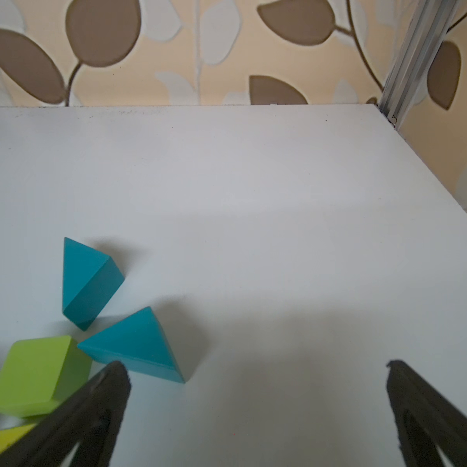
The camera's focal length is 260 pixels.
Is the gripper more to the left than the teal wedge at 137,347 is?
nope
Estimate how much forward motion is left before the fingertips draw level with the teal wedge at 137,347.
roughly 4.3 cm
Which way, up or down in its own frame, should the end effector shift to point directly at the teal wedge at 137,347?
down
